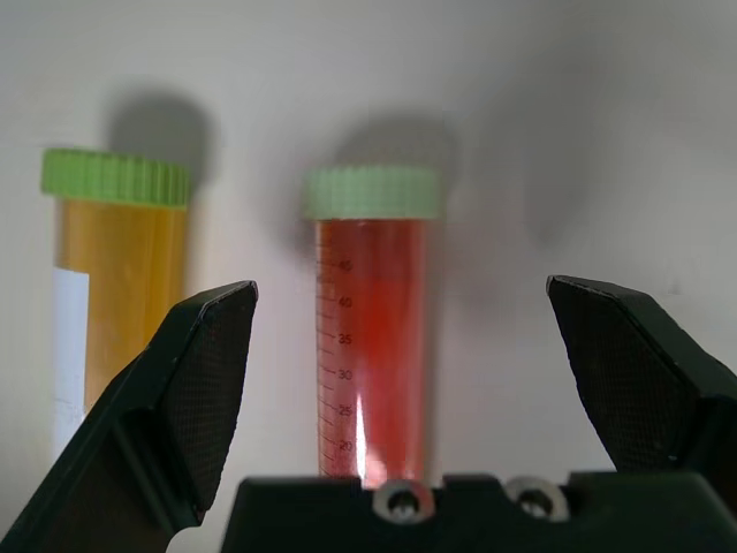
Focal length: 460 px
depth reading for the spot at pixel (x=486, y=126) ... 0.126 m.
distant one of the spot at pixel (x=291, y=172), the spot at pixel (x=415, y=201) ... The spot at pixel (x=291, y=172).
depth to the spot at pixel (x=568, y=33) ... 0.123 m.
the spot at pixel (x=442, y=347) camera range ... 0.133 m.
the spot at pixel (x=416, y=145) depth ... 0.128 m.
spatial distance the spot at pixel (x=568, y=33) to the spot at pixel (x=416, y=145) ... 0.051 m.
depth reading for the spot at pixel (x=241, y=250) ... 0.134 m.
